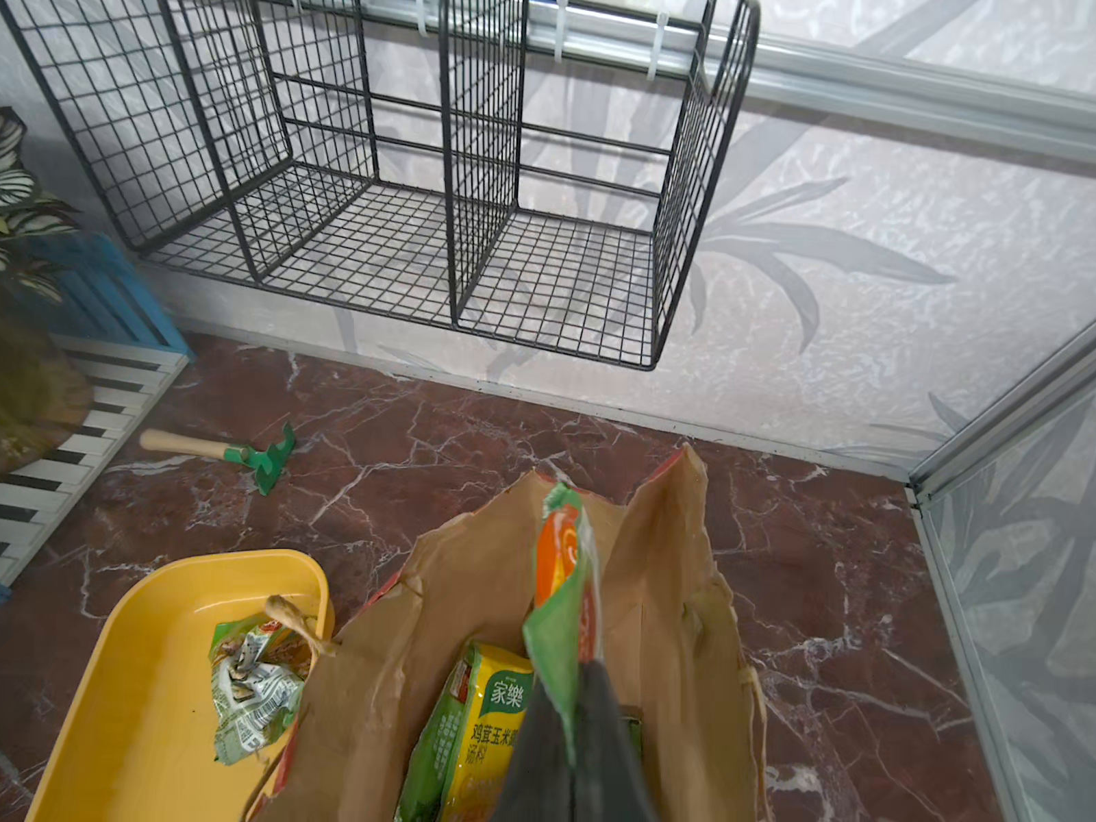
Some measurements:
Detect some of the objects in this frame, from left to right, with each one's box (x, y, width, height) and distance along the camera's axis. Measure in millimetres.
1. yellow plastic tray: [27, 550, 307, 272], 366 mm
2. crumpled green wrapper: [210, 614, 100, 151], 363 mm
3. yellow food packet: [440, 643, 93, 179], 324 mm

